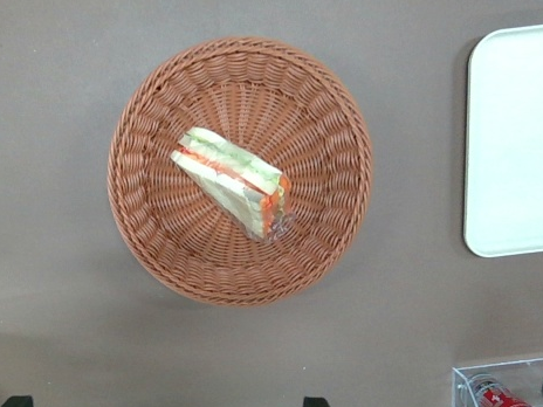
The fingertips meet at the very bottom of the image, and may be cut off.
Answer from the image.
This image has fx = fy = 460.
Input: aim check on the round reddish-brown basket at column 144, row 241, tolerance 2.6 cm
Output: no
Input: how far is the hand from the sandwich at the finger tips
Round it. Reply in plain English.
Output: roughly 32 cm
Input: how much further does the gripper need to advance to be level with the round reddish-brown basket
Round it. Reply in plain English.
Output: 37 cm.
